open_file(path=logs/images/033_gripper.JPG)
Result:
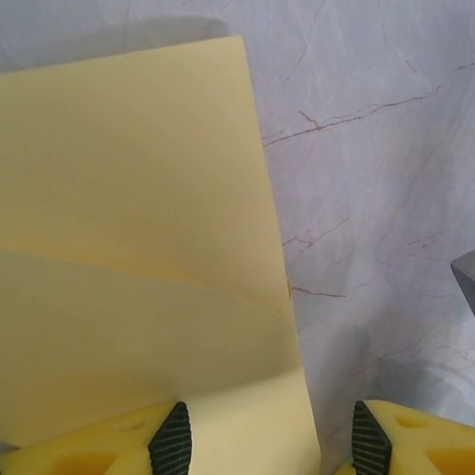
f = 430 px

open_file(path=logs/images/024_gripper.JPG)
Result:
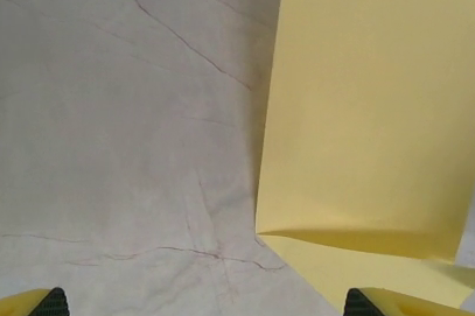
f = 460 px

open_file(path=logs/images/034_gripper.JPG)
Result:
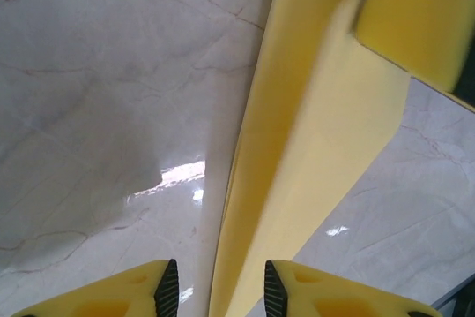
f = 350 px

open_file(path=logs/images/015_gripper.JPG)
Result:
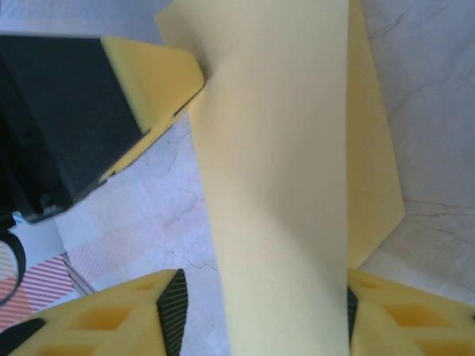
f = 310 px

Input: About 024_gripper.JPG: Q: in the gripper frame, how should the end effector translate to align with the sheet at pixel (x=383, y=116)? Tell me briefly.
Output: I'd say 7.1 cm right and 0.2 cm up.
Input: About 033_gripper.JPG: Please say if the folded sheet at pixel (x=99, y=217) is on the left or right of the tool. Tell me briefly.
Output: Going by the photo, left.
